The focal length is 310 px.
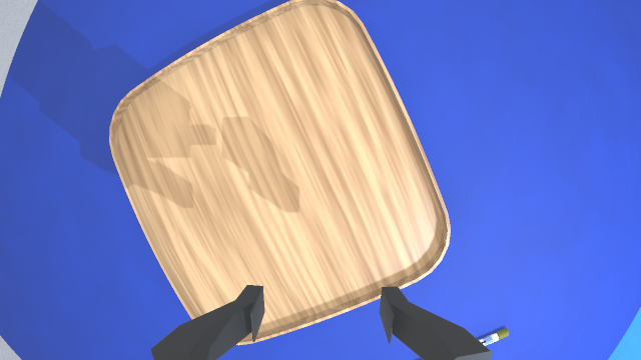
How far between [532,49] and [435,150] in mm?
144

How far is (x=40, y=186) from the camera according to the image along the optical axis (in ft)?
0.809

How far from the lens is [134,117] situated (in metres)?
0.232

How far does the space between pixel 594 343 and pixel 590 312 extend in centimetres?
6.9

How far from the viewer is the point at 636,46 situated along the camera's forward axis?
0.207 meters

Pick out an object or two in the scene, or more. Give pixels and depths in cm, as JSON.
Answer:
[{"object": "tray", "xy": [280, 170], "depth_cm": 23.3}]

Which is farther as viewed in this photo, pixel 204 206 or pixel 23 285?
pixel 23 285

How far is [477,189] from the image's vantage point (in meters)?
0.233

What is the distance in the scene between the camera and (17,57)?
0.760 ft

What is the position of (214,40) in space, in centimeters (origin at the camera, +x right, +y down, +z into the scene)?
(-8.3, -11.0, 21.3)

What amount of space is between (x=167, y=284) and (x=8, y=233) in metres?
0.283

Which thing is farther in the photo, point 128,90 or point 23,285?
point 23,285

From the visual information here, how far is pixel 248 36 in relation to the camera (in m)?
0.223

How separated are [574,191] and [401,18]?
23.5 cm

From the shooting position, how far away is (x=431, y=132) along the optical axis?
23.0cm

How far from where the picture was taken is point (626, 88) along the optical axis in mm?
215

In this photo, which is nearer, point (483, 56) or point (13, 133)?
point (483, 56)

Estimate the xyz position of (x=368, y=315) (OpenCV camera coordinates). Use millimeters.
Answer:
(42, 119, 247)
